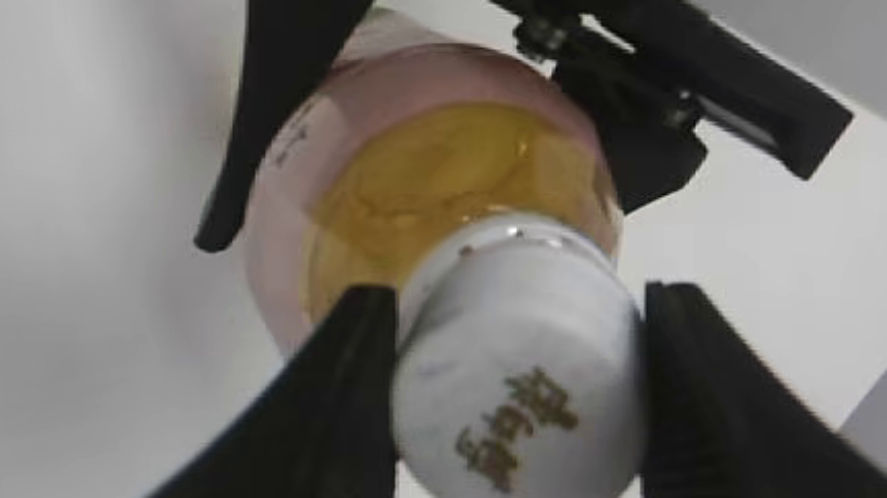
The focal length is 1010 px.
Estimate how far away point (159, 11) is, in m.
0.31
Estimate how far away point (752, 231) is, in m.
0.48
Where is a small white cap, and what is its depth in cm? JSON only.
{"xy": [517, 392], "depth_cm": 10.2}
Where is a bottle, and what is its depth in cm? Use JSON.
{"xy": [439, 175], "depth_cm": 13.8}
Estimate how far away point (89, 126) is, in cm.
29.8
